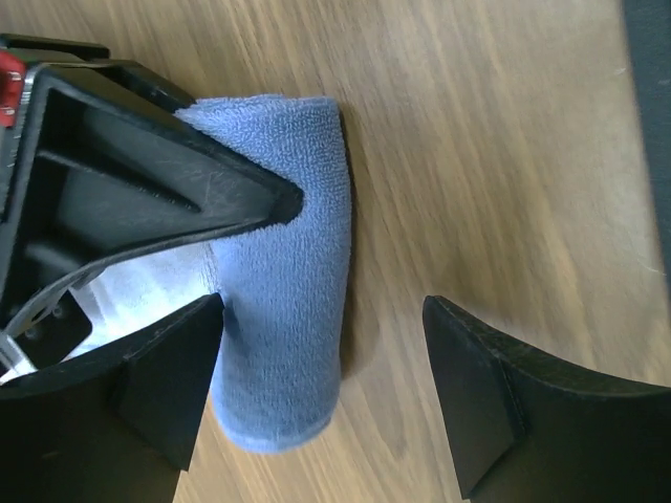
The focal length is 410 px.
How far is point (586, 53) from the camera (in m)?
0.12
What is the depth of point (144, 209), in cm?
13.7
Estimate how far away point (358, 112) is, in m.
0.15
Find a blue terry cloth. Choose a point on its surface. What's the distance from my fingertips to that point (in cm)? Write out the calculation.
Where the fingertips would meet: pixel (322, 302), depth ≈ 14.9 cm
Blue terry cloth: pixel (283, 272), depth ≈ 14.5 cm
Ahead = object depth − fingertip depth = 14.5 − 14.9 = -0.4 cm
Right of the fingertips ≈ -1.3 cm
Down from the fingertips ≈ -1.1 cm
Straight-line distance = √(ahead² + right² + down²) = √((-0.4)² + (-1.3)² + (-1.1)²) = 1.7 cm
